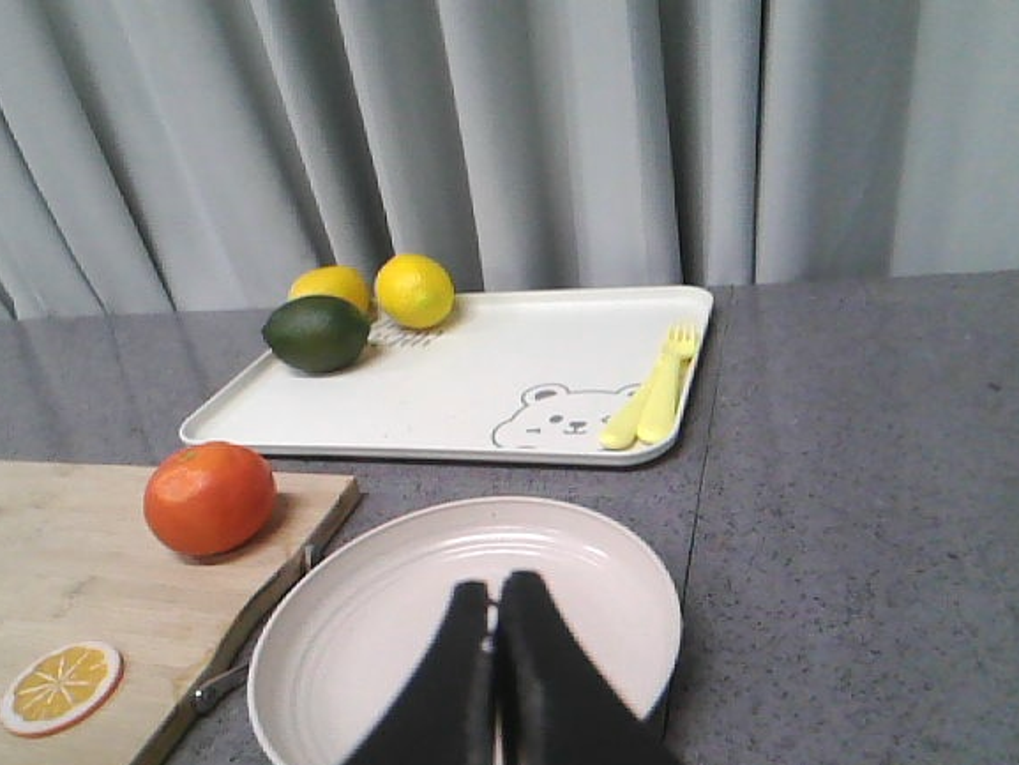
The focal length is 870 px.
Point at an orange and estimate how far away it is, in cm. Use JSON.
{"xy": [209, 495], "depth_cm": 47.7}
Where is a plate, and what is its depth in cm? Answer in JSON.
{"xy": [343, 643], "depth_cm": 43.3}
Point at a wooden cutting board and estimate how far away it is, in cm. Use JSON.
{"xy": [48, 560], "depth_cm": 52.7}
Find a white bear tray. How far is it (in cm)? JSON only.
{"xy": [523, 375], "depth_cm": 65.9}
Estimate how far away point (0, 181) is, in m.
0.915
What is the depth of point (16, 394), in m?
0.817
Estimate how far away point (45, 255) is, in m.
0.959
